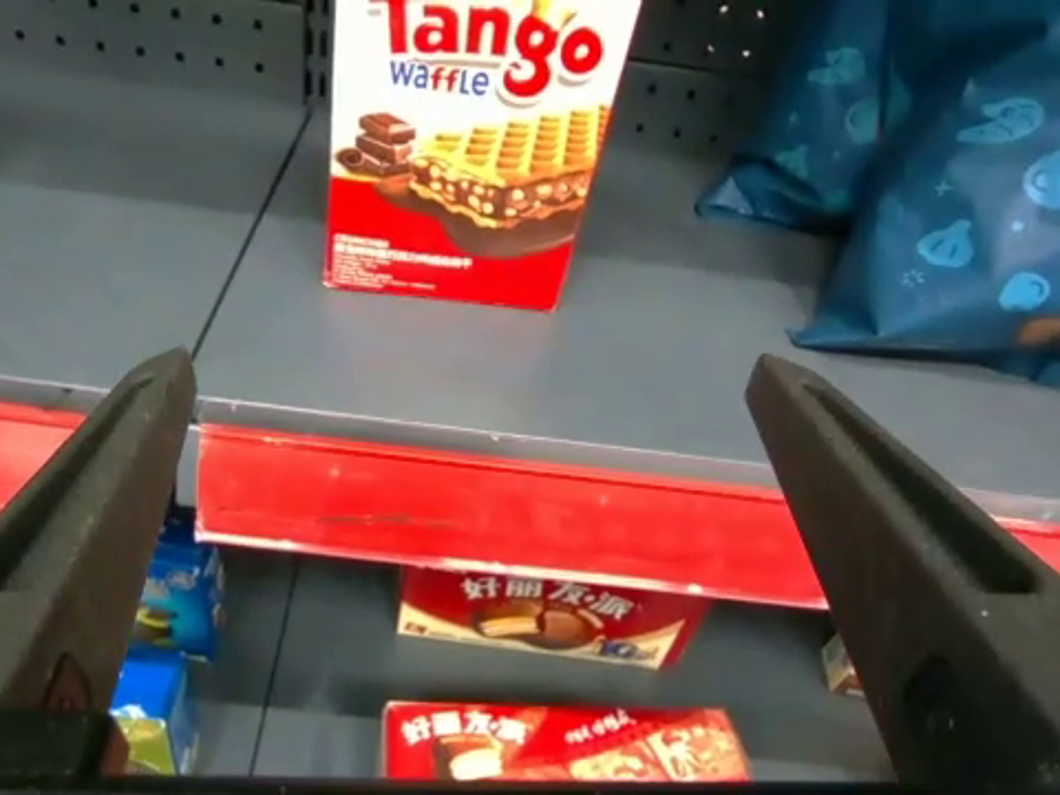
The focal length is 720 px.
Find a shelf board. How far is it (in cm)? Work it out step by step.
Position in the image: (745, 672)
Endpoints: (280, 667), (821, 672)
Apparent size = √((821 − 280)² + (672 − 667)²) = 541 px
Real size ≈ 49.5 cm
Depth = focal length × real size / apparent size = 720 × 49.5 / 541 = 65.9 cm
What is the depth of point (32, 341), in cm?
25.6
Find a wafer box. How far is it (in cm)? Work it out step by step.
Position in the image: (475, 80)
Endpoints: (332, 142), (599, 155)
Apparent size = √((599 − 332)² + (155 − 142)²) = 267 px
Real size ≈ 10.2 cm
Depth = focal length × real size / apparent size = 720 × 10.2 / 267 = 27.5 cm
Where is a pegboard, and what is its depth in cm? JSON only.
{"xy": [191, 43], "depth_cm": 45.2}
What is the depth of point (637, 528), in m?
0.247
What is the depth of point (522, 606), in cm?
61.2
